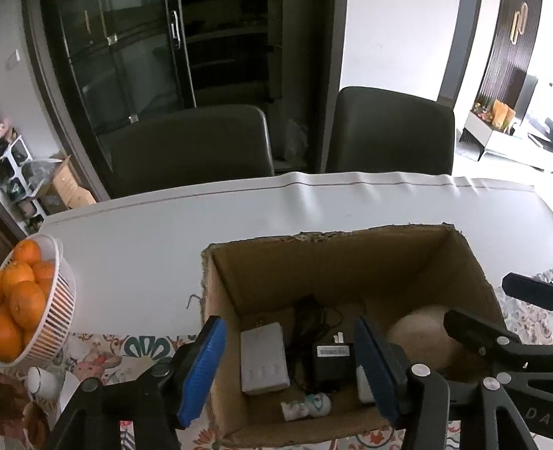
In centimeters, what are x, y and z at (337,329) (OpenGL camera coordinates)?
(7.3, -12.3, -28.4)

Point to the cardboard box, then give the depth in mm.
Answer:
[335, 272], 241 mm

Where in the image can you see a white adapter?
(263, 363)

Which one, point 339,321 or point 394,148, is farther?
point 394,148

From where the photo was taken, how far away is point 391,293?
30.2cm

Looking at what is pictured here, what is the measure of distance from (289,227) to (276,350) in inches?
8.35

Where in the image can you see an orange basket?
(29, 300)

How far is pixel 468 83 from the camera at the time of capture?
5.906 ft

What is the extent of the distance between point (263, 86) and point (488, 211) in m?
1.85

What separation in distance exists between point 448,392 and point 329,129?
1.38 metres

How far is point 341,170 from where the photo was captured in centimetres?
66.8

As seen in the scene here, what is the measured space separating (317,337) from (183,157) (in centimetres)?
43.1

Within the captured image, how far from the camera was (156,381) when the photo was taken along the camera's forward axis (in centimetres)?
6.9

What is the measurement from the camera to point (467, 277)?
0.19 metres

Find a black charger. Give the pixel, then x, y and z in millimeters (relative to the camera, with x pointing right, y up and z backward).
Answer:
(331, 366), at (56, -144, -232)

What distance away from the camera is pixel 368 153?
0.65 m

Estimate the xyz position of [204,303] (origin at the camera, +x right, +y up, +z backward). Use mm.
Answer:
(-50, -52, -165)

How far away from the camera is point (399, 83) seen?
1.09m

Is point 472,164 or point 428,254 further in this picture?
point 472,164

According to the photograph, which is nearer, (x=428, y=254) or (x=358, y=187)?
(x=428, y=254)

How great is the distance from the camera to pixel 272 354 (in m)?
0.24
